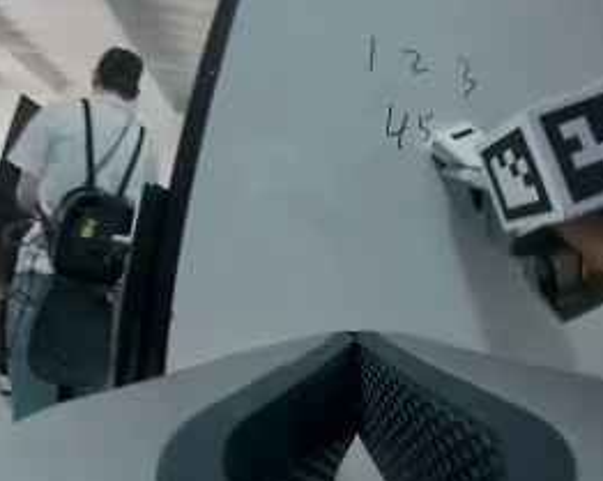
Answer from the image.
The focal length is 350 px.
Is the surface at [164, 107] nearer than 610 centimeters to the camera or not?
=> yes
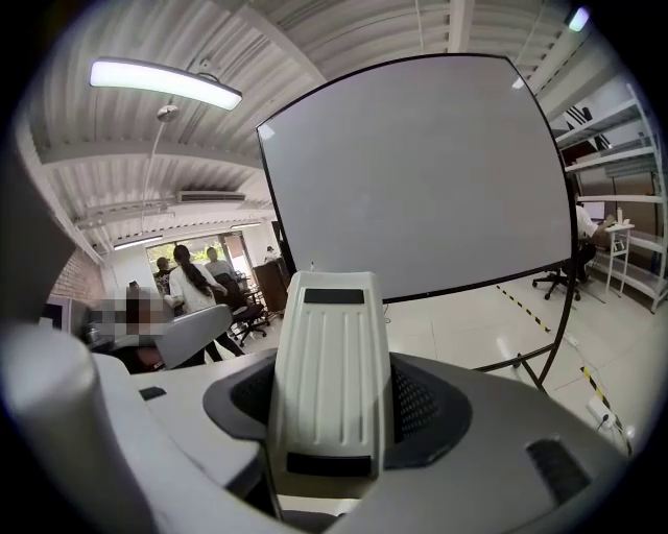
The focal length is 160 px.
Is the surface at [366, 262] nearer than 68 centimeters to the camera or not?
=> yes
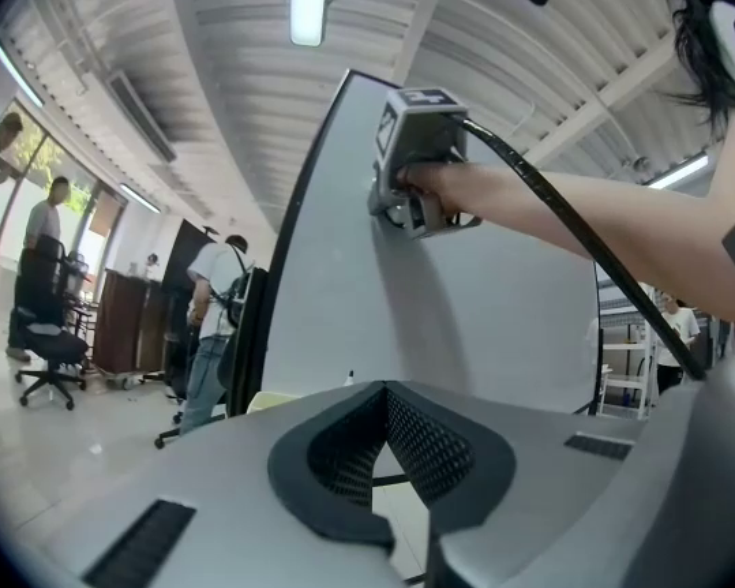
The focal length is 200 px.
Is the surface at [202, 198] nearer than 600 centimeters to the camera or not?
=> yes
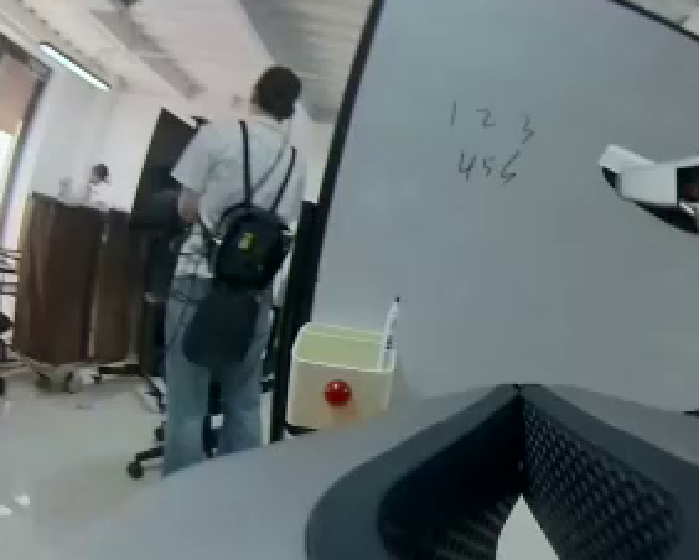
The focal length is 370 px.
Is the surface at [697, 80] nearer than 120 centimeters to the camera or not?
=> yes
